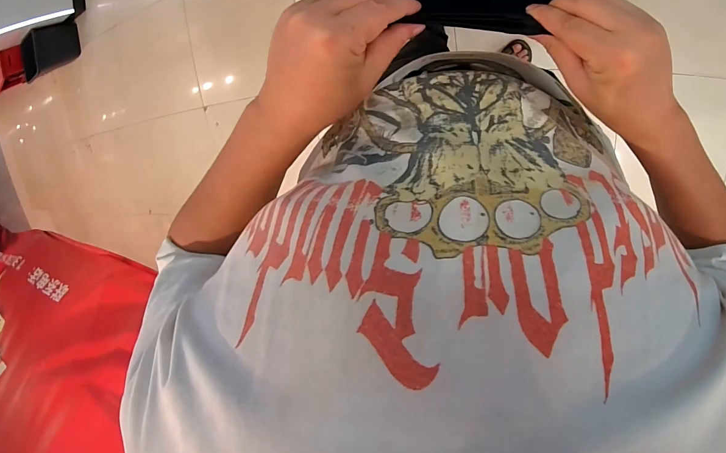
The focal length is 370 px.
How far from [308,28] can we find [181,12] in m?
1.829

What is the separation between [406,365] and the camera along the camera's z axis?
139 mm

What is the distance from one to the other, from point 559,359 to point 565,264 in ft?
0.164

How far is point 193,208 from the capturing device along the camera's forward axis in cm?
33.1

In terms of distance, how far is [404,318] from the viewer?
154 millimetres

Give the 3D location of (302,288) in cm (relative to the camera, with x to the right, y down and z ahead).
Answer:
(-2.9, 3.0, 17.6)

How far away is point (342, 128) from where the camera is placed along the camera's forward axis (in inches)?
12.89

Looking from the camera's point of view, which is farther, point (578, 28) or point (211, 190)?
point (211, 190)

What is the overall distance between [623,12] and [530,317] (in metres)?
0.204

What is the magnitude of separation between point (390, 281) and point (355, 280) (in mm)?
16

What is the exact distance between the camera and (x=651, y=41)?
15.7 cm

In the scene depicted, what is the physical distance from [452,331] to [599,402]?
0.229 feet

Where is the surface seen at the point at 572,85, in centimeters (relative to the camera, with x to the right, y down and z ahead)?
(14.8, -10.0, 22.2)

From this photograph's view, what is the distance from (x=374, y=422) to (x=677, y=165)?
27.0 centimetres

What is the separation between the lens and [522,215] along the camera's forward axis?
189 millimetres

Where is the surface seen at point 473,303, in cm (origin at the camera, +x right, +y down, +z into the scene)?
(4.7, 3.4, 15.5)

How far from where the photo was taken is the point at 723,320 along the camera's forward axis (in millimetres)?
137

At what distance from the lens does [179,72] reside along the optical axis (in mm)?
1643

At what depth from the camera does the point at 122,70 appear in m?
1.781

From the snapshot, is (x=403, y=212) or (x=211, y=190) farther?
(x=211, y=190)
